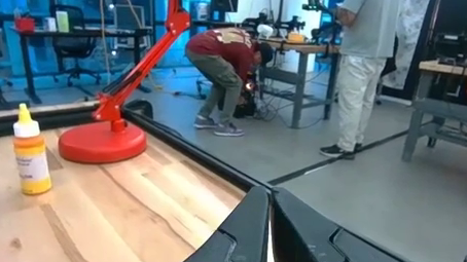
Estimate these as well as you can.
the yellow bottle near x=29, y=139 estimated length ... 12.0 cm.
